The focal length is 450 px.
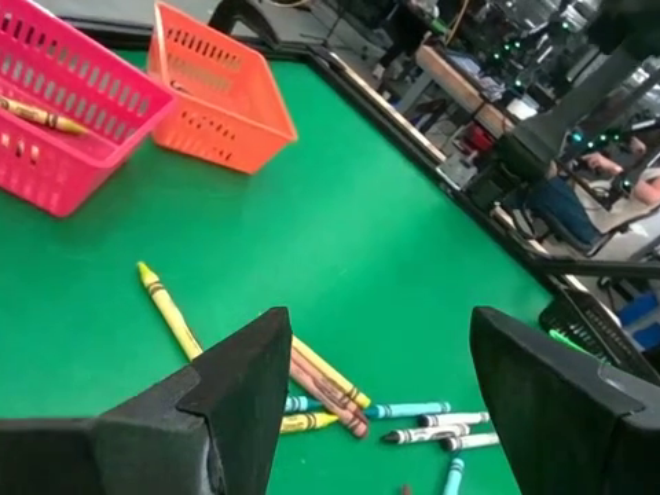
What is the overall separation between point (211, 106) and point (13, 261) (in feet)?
0.534

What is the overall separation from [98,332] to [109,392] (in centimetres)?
3.2

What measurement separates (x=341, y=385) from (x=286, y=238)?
13.3 centimetres

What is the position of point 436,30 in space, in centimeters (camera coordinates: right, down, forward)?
(78.9, -160.3, 327.8)

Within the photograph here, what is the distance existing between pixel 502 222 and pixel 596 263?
14.5 cm

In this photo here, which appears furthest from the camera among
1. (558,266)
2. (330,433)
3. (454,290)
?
(558,266)

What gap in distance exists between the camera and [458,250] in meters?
0.563

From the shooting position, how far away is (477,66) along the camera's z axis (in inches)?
80.54

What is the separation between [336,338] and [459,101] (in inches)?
62.94

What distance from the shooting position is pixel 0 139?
0.699ft

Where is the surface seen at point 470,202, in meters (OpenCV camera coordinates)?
(0.214, -0.068, 0.672)

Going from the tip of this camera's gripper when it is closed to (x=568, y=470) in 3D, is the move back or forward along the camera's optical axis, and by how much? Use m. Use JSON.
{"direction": "back", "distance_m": 0.042}

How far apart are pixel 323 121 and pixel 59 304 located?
42.9cm

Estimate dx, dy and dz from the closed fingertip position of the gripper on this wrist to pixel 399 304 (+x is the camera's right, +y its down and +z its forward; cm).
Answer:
(5.0, 3.1, 28.8)

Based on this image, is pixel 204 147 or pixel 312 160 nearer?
pixel 204 147

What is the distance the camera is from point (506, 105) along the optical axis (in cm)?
174.1

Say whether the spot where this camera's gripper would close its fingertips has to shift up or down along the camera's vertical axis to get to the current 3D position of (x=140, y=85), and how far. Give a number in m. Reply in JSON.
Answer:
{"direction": "up", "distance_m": 0.125}

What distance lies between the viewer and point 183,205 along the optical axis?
0.315 m

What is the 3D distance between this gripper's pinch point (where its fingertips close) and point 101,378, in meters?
0.156

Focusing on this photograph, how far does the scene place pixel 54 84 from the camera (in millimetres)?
291

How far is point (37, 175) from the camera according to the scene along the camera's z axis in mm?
226

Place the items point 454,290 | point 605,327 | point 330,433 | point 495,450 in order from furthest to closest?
point 605,327 > point 454,290 > point 495,450 > point 330,433

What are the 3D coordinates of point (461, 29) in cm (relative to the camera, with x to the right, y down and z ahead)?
(103.2, -171.3, 347.2)

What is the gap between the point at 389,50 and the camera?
3382 mm

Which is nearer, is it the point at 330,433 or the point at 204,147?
the point at 330,433

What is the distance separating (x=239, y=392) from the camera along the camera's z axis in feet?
0.228
